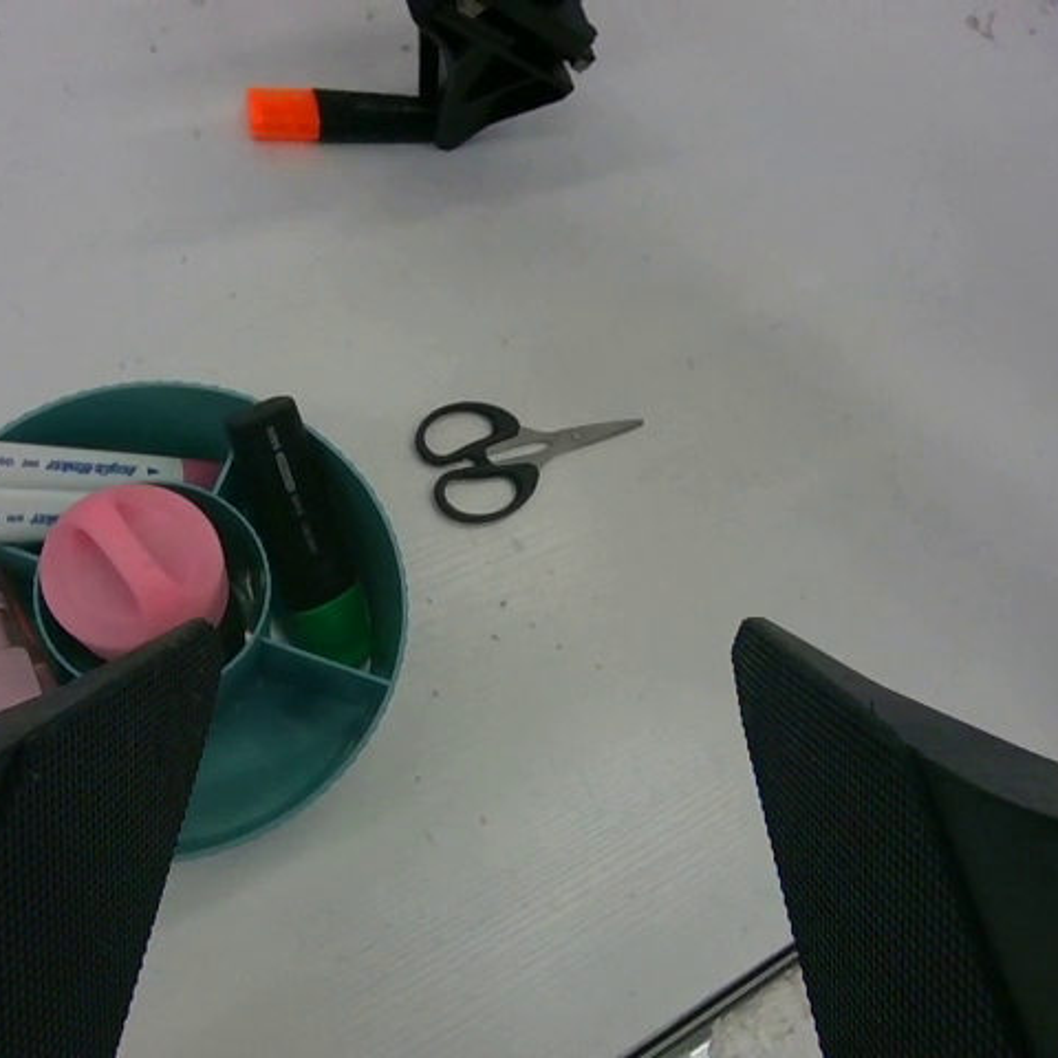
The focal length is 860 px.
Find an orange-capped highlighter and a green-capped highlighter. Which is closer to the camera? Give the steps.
Orange-capped highlighter: pixel (283, 115), depth ≈ 41.6 cm
Green-capped highlighter: pixel (292, 512), depth ≈ 28.1 cm
Comparison: 28.1 < 41.6
Closer: green-capped highlighter
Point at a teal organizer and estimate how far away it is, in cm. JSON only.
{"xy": [296, 715], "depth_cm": 33.4}
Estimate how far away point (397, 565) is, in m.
0.28
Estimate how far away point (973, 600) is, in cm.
45.8
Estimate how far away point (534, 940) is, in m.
0.35
